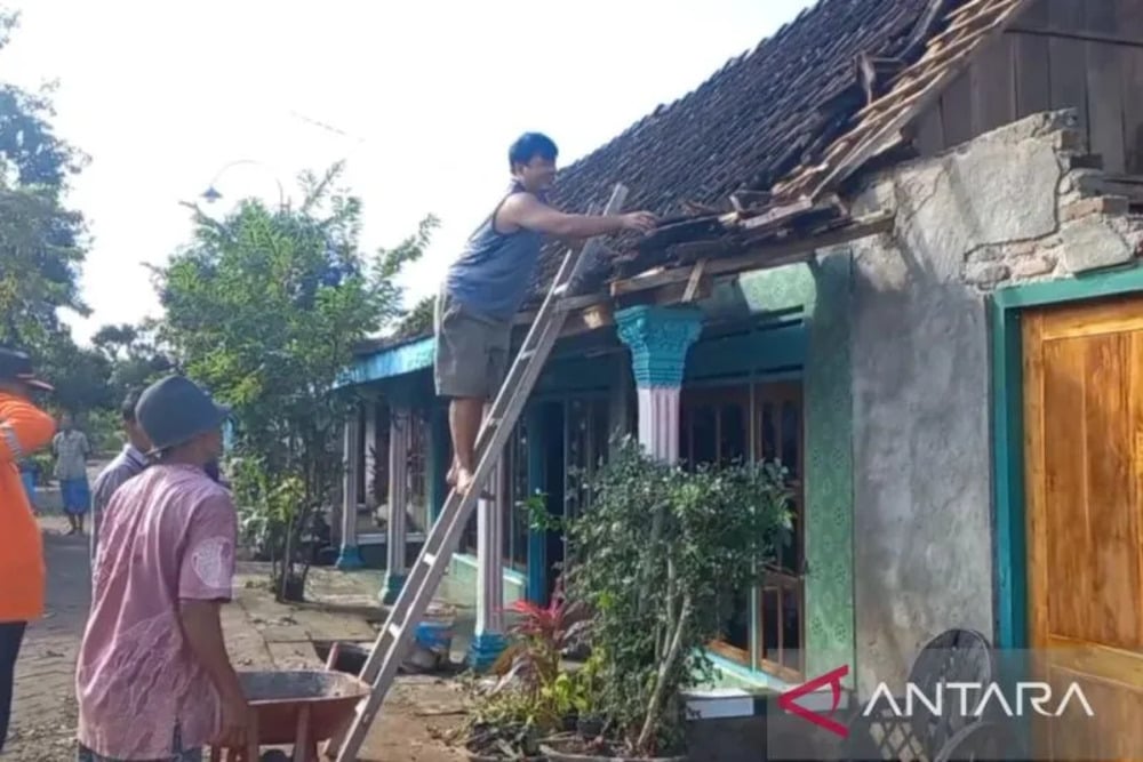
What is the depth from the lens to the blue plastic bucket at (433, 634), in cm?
850.0
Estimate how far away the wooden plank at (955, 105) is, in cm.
546.1
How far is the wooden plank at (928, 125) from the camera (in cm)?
544.1
